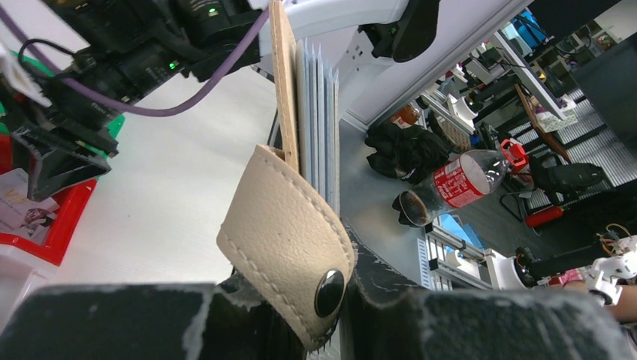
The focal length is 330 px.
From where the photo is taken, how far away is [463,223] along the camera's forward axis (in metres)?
2.93

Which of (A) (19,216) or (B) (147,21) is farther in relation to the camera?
(A) (19,216)

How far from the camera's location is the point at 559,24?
2.721ft

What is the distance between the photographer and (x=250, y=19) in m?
0.30

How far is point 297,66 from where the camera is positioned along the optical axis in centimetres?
9.7

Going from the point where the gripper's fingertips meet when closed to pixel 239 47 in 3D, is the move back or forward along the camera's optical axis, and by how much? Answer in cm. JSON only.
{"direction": "forward", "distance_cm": 15.7}

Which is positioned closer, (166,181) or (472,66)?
(166,181)

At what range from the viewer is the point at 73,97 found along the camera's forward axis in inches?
11.24

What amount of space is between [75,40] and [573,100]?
4.85 metres

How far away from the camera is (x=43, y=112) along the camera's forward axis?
27.0cm

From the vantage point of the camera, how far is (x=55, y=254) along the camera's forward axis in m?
0.37

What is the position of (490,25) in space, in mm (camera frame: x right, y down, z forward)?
(385, -358, 741)

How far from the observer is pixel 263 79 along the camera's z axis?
813mm

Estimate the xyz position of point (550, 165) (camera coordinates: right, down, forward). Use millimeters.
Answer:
(2616, -183, 3721)

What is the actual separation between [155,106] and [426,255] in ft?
2.38

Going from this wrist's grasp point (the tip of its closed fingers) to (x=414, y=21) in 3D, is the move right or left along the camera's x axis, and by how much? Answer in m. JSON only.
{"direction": "right", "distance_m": 0.111}

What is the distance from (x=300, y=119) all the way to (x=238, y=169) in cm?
55.8

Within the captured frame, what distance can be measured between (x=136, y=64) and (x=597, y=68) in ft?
16.14

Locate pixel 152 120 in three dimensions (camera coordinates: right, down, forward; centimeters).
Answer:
(-30.2, -10.7, 56.8)

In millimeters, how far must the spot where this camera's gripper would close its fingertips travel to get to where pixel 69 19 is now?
244

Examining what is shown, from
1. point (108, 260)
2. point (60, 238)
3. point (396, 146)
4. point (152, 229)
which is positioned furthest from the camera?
point (396, 146)

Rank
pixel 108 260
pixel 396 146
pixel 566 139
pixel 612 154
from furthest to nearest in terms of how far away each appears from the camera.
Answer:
pixel 566 139, pixel 612 154, pixel 396 146, pixel 108 260

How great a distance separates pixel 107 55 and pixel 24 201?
249mm

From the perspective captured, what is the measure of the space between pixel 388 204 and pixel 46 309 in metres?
0.87

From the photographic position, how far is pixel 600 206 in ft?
11.84

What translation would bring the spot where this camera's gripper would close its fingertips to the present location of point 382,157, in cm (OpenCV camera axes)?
(16.6, -8.3, 75.5)
